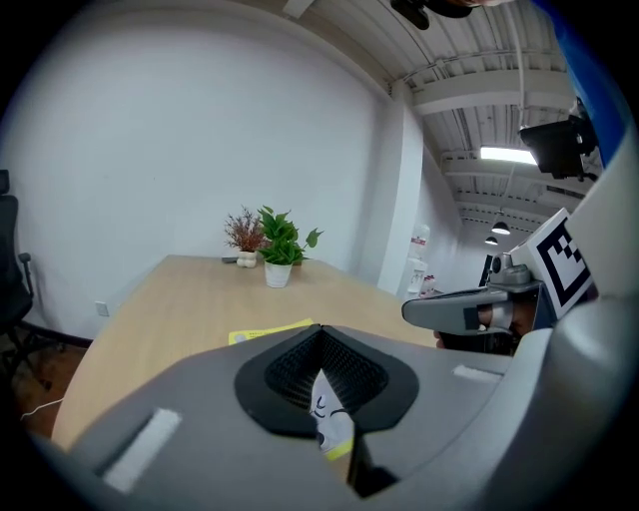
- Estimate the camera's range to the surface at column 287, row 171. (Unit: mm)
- Around 889 millimeters
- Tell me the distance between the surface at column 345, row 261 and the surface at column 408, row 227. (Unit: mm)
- Around 815 millimeters
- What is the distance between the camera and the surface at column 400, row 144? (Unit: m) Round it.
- Around 1.16 meters
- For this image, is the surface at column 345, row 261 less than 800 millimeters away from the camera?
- No
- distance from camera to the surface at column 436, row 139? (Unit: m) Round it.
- Around 1.86 meters
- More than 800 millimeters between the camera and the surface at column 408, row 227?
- Yes
